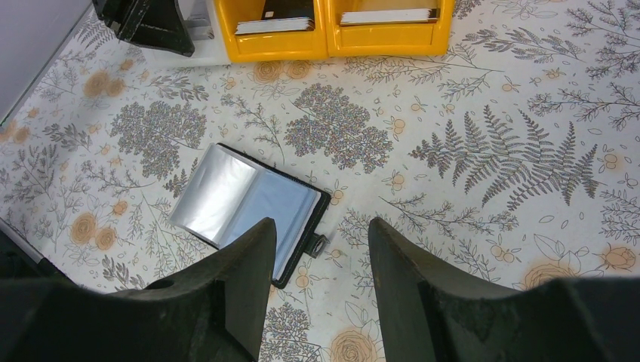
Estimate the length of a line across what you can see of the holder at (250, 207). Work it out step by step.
Actual span ≈ 15.4 cm
Edges: (193, 174), (321, 251)
Span in the image = √((321 − 193)² + (251 − 174)²) = 149 px
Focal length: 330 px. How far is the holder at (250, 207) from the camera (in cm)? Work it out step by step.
Depth = focal length × actual span ÷ span in the image = 330 × 15.4 ÷ 149 = 34.1 cm
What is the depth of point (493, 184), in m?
0.294
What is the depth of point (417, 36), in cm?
31.5
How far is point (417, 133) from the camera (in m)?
0.326
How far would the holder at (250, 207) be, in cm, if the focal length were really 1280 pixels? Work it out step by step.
Depth = focal length × actual span ÷ span in the image = 1280 × 15.4 ÷ 149 = 132.3 cm
